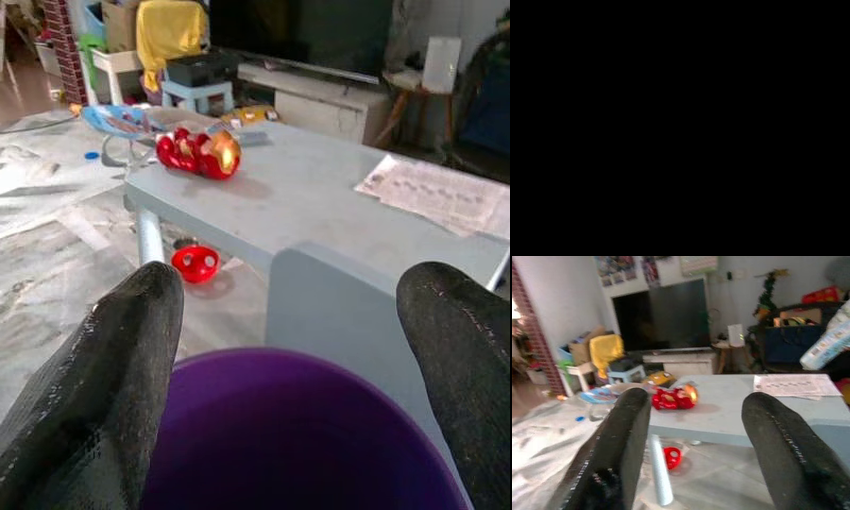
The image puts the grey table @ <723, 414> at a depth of 82.2 cm.
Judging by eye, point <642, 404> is 8.9 cm from the camera.
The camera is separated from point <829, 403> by 79.0 cm.
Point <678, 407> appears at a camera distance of 89.2 cm.
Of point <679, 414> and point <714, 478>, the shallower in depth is point <679, 414>.
